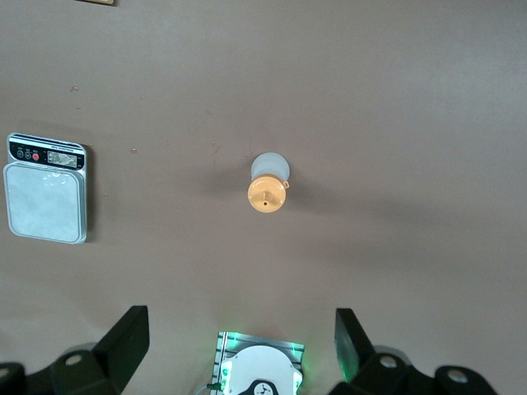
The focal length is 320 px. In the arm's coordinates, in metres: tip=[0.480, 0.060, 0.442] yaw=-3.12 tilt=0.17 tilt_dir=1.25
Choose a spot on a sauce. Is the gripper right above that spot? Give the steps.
Sauce: at (268, 186)
Spot straight below the gripper: (267, 185)
Gap right in the image ~ 0.002 m
Gap up in the image ~ -0.002 m
Image right, in the arm's axes = (cos(yaw), sin(yaw)) = (cos(-3.12), sin(-3.12)) = (-1.000, -0.022)
Image up, in the arm's axes = (-sin(yaw), cos(yaw)) = (0.022, -1.000)
Move = gap right * image right + gap up * image up = 0.002 * (-1.000, -0.022) + (-0.002) * (0.022, -1.000) = (-0.002, 0.002) m
Goal = tip + move = (0.480, 0.060) + (-0.002, 0.002) = (0.478, 0.062) m
Distance to move = sqrt((-0.002)**2 + 0.002**2) = 0.003 m
Lined up (within 0.02 m)? 0.003 < 0.02, so yes
